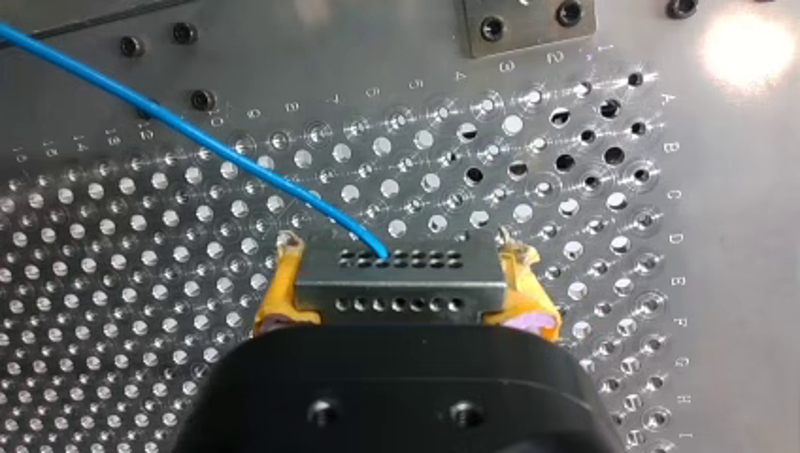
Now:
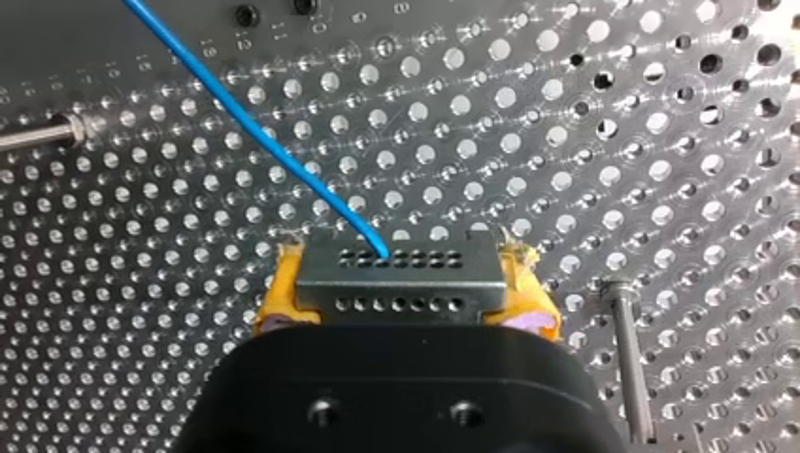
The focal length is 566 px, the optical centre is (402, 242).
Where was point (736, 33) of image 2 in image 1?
[584, 137]
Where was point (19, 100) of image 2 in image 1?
out of view
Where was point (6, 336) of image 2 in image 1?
out of view
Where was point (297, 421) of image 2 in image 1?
on the gripper
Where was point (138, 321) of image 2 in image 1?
[50, 394]
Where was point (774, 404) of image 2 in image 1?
out of view
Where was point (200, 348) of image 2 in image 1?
[113, 419]
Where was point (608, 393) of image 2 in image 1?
hidden
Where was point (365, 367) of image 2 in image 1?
on the gripper
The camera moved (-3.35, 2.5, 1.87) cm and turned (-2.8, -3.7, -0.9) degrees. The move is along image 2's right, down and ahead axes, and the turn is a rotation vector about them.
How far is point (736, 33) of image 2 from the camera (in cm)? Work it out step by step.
Match in image 1: (584, 137)
Lens distortion: small
Without the rotation = (584, 137) rotated by (2.8, 3.7, 0.9) degrees = (629, 109)
Parallax in x = 629 − 736 = -107 px
Pixels from centre = 629 − 402 = 227 px
Depth = (focal length × move right − pixels from centre × move ahead) ÷ parallax = (566 × (-3.35) − 227 × 1.87) ÷ (-107) = (-1896.1 − 424.49) ÷ (-107) = -2320.59 ÷ (-107) = 21.7 cm
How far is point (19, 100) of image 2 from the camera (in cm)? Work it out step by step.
Match in image 1: out of view, so can't triangulate
Estimated depth ≈ 32.2 cm
